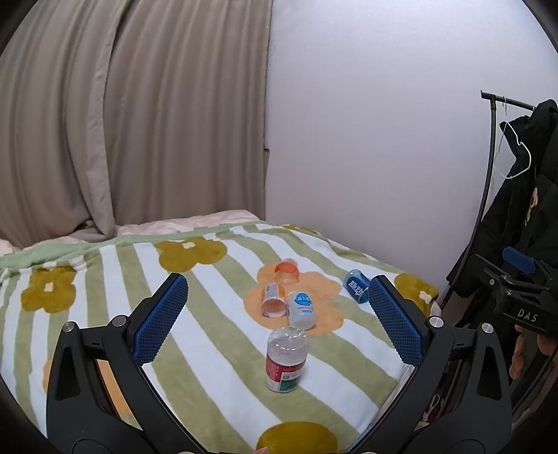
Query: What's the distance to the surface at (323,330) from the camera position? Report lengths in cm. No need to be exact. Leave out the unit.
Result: 43
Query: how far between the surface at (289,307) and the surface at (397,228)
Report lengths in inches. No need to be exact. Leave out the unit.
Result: 22
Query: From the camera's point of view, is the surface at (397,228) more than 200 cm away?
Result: no
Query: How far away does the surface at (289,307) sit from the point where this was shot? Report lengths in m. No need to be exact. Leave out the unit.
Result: 0.46
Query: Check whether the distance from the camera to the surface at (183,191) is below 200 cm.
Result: yes
